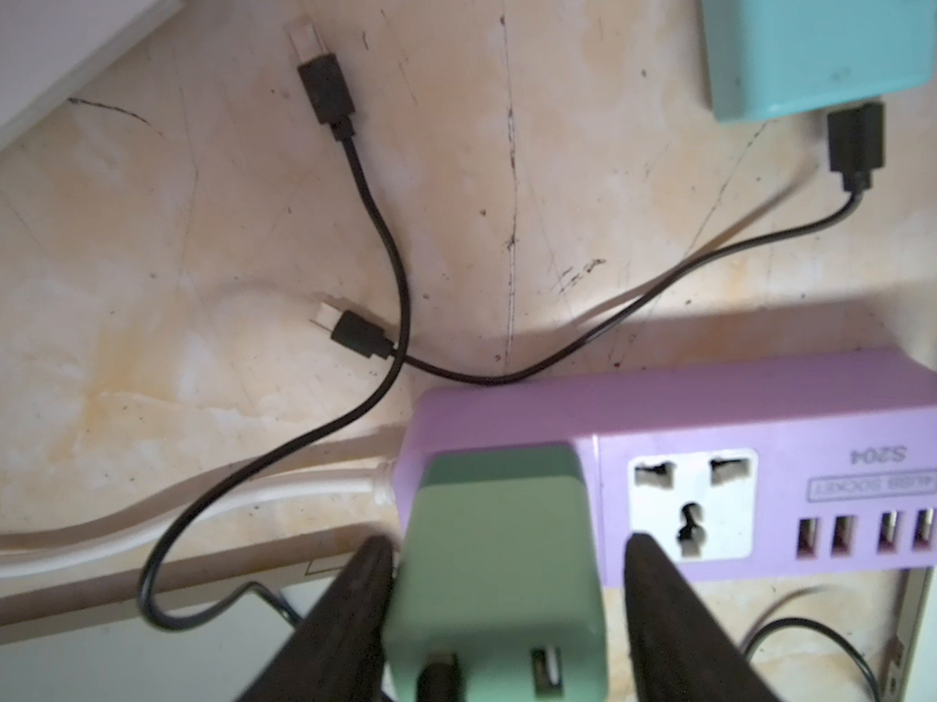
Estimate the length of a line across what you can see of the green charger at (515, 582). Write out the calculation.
Real span ≈ 3.8 cm
Edge pixels: (395, 586), (599, 580)
Span in the image = √((599 − 395)² + (586 − 580)²) = 204 px
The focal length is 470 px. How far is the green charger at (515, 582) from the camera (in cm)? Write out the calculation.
Distance from the camera = focal length × real span / span in the image = 470 × 3.8 / 204 = 8.8 cm
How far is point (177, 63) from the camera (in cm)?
12.6
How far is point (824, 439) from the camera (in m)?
0.119
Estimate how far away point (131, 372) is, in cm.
15.5
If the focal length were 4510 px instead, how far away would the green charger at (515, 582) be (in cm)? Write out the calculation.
Distance from the camera = focal length × real span / span in the image = 4510 × 3.8 / 204 = 84.0 cm
